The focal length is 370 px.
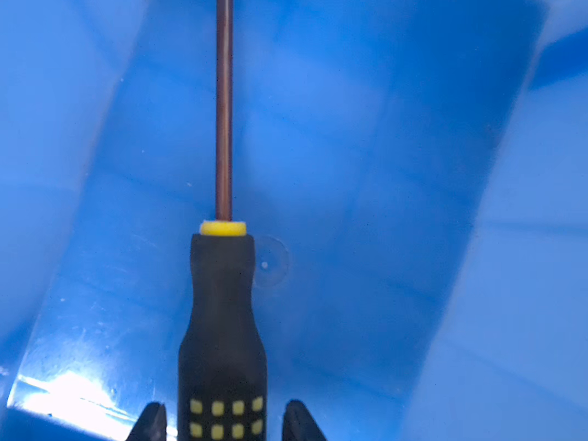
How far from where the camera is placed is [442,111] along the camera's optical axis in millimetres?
131

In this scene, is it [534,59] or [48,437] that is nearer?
[48,437]

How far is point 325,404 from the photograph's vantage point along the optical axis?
0.132m

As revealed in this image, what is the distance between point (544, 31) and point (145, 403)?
17.3cm

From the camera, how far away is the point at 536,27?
135 millimetres

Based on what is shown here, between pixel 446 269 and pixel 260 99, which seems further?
pixel 446 269

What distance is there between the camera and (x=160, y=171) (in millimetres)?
111

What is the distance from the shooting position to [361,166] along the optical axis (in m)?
0.126

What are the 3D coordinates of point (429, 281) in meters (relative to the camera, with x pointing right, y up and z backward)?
(0.044, -0.018, -0.136)

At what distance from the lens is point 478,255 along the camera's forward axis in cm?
13.4

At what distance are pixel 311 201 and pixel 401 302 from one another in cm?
4.4

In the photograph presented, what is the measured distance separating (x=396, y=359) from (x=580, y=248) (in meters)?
0.060

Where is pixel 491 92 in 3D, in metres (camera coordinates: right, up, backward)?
(0.063, 0.040, -0.134)

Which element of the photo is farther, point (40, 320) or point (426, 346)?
point (426, 346)

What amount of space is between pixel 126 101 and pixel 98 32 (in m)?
0.027

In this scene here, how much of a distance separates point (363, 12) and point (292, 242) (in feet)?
0.238

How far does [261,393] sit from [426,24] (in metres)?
0.115

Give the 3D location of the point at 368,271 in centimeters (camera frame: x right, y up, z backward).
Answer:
(2.3, -1.5, -13.1)

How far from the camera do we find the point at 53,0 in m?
0.060

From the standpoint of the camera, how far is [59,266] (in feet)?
0.352

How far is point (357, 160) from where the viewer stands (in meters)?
0.125
